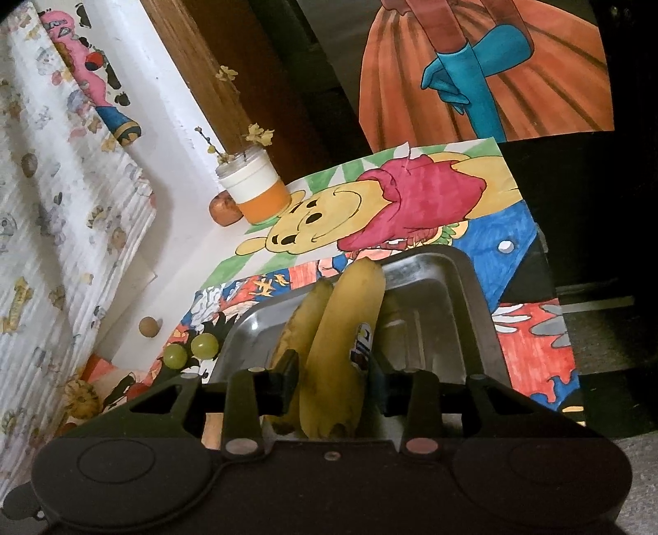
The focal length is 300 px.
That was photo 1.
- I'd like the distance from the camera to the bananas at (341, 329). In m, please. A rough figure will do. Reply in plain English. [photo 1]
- That's 0.17m.
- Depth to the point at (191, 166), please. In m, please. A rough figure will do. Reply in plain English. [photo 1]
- I'd say 0.51m.
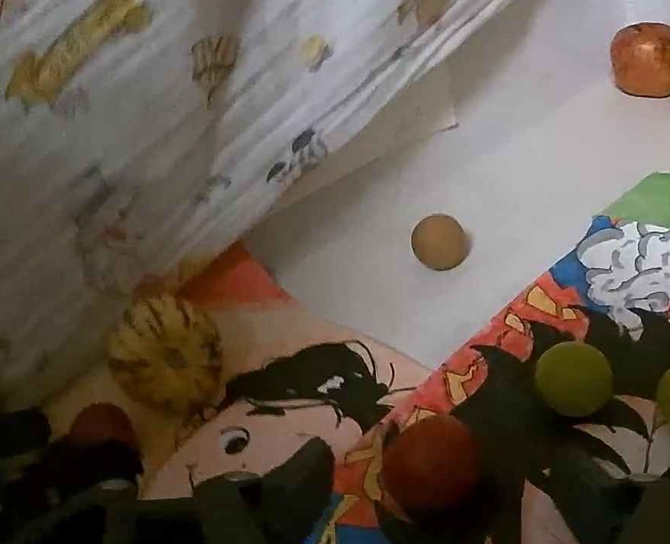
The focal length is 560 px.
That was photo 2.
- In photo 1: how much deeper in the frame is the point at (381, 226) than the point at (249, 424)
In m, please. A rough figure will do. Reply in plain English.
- About 0.23m.
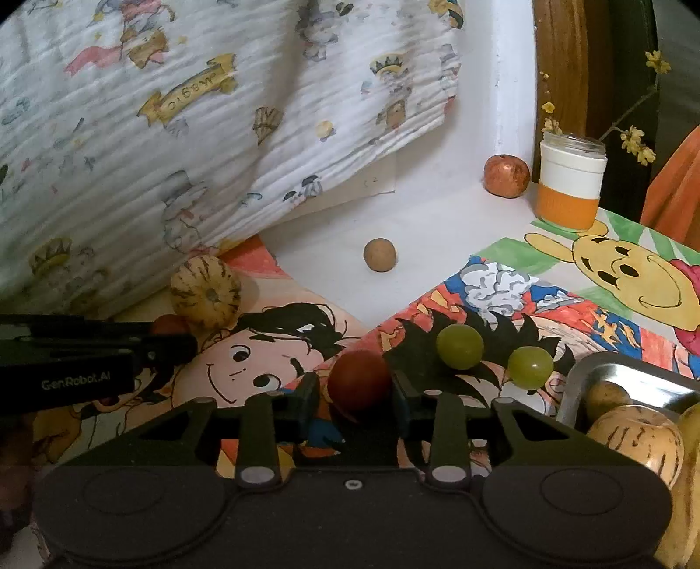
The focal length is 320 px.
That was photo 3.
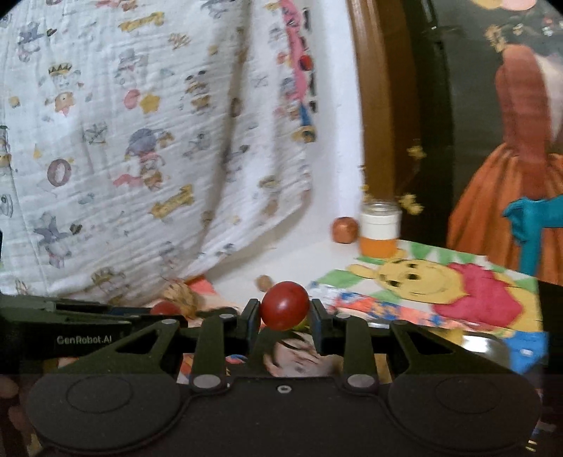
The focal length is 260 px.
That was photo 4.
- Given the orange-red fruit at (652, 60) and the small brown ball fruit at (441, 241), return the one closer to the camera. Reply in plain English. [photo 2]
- Going with the small brown ball fruit.
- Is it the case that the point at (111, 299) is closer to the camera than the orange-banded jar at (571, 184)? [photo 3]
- Yes
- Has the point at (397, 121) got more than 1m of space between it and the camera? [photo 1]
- No
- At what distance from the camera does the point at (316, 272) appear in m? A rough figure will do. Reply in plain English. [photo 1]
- Estimated at 0.27m.
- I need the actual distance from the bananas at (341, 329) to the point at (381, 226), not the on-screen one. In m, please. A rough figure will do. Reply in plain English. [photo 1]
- Best guess: 0.16m.
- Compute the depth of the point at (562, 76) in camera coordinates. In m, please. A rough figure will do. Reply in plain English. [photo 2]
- Maybe 0.40m.
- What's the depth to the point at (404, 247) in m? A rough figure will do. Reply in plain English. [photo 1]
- 0.23m from the camera.
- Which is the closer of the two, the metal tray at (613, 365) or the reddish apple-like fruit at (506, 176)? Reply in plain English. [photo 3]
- The nearer one is the metal tray.
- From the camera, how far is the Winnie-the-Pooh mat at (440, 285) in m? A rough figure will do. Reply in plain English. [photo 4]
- It's roughly 0.38m from the lens.
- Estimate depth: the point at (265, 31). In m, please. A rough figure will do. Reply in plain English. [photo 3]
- Estimated at 0.16m.
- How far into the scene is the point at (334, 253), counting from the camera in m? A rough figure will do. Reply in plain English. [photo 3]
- Close to 0.29m.
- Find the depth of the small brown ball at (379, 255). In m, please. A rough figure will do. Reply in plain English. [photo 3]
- 0.25m, roughly.
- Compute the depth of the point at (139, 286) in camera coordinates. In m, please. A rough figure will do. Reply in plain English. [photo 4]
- About 0.33m from the camera.
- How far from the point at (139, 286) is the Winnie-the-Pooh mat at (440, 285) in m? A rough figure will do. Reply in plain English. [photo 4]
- My estimate is 0.47m.
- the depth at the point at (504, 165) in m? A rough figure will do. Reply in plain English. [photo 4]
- Around 0.48m.
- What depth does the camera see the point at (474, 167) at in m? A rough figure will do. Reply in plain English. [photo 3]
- That's 0.42m.
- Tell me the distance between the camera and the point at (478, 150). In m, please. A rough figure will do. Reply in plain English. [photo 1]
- It's roughly 0.34m from the lens.
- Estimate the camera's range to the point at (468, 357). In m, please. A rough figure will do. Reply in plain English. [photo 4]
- That's 0.06m.
